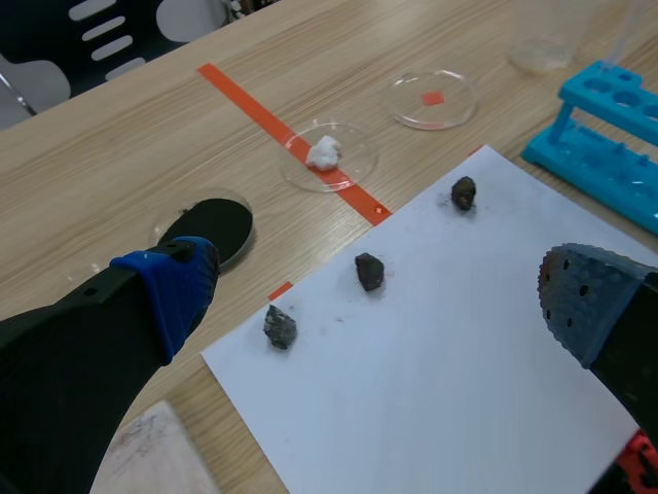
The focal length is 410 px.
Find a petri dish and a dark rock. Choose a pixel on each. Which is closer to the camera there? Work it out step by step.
Petri dish: at (430, 100), depth ≈ 41.2 cm
Dark rock: at (368, 267), depth ≈ 28.7 cm
Depths: 28.7 < 41.2
Closer: dark rock
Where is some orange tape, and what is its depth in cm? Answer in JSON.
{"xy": [355, 196], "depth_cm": 34.9}
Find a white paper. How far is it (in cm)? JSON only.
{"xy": [428, 385], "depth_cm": 25.5}
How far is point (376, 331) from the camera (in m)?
0.28
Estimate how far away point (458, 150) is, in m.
0.37
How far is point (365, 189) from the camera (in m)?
0.35
